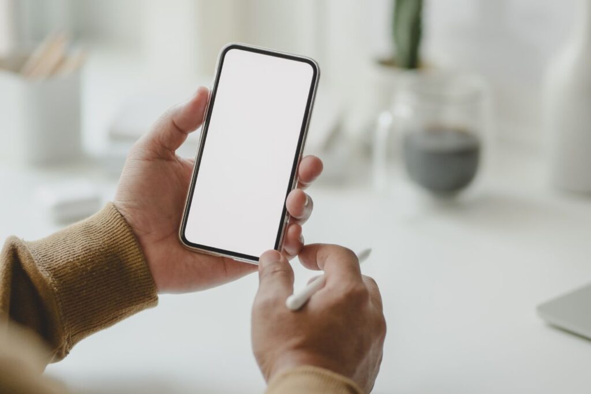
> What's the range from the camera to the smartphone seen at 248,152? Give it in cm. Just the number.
82.6
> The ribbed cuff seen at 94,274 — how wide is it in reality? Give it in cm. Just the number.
7.4
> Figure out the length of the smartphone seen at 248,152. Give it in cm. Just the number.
14.9
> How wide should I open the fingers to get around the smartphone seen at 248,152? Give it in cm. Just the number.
7.0
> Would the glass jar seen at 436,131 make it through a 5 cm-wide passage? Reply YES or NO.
NO.
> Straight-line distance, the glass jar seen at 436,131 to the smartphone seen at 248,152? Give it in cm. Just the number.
27.2
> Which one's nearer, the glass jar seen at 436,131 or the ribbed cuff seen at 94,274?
ribbed cuff
